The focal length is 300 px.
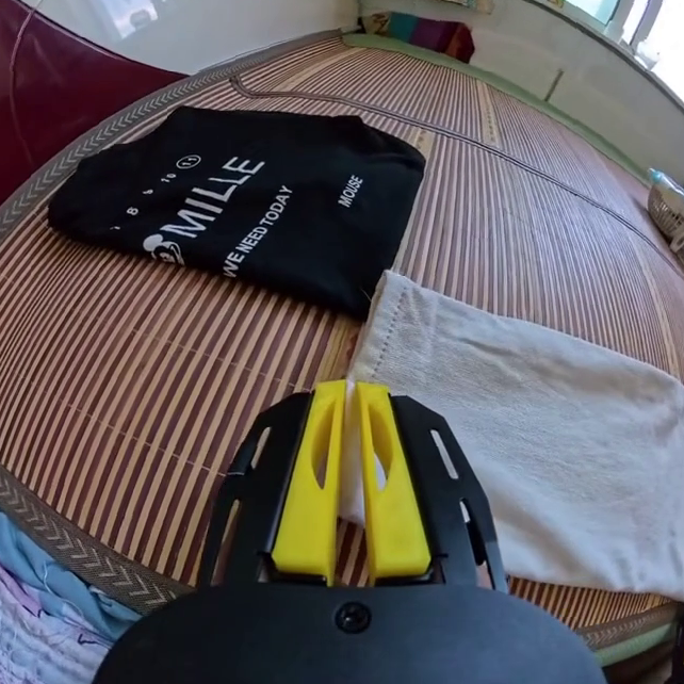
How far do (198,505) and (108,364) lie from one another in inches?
5.91

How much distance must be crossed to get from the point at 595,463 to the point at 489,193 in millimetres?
431

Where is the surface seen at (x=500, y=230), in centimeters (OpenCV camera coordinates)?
(22.7, -16.8, 39.2)

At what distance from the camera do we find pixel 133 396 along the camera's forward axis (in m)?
0.213

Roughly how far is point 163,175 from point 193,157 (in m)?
0.054

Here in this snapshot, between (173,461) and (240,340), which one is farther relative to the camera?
(240,340)

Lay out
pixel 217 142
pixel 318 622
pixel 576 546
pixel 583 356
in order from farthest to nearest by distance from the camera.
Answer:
pixel 217 142, pixel 583 356, pixel 576 546, pixel 318 622

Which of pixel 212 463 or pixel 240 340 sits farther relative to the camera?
pixel 240 340

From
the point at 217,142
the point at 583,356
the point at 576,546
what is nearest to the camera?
the point at 576,546

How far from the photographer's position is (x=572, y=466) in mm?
225

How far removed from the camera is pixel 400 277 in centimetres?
24.1

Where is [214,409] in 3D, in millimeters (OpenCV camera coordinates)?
(-102, 51, 222)

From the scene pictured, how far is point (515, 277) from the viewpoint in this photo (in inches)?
13.63

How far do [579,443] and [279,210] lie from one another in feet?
1.335

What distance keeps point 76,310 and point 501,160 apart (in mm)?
757

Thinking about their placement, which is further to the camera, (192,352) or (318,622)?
(192,352)

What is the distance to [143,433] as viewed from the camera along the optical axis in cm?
20.1

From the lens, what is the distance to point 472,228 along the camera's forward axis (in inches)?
15.12

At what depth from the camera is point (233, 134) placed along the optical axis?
390mm

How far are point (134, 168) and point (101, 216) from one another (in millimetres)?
103

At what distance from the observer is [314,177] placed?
0.350m

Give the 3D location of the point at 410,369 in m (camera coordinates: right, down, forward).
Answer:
(0.052, 0.020, 0.223)

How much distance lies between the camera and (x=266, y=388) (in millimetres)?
239
